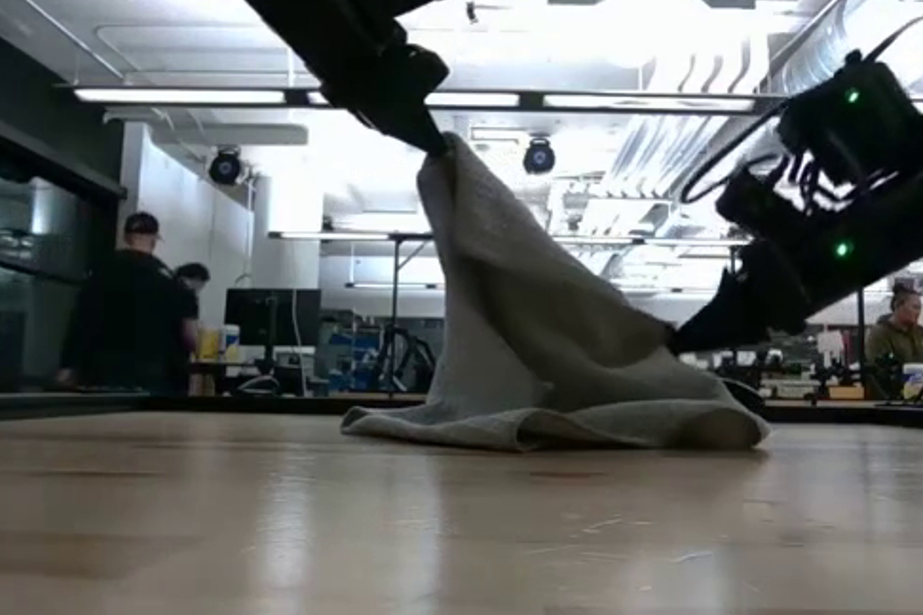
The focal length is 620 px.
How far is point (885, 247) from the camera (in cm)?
39.4
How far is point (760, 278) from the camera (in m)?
0.359
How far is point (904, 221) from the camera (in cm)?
38.8
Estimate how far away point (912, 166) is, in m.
0.400
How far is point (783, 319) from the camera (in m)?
0.354
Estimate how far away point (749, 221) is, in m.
0.427
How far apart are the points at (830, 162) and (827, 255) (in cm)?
6.5
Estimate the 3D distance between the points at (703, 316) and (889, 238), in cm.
12.3
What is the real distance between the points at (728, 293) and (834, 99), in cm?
14.0
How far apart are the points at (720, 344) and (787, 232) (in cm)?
8.7
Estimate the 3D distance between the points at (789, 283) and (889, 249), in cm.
9.6
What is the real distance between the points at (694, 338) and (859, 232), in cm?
12.5
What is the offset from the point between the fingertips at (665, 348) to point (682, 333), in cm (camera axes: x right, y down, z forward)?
0.9, -1.2, -1.4
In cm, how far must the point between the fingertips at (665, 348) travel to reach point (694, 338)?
2.6
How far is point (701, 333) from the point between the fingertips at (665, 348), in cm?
3.2
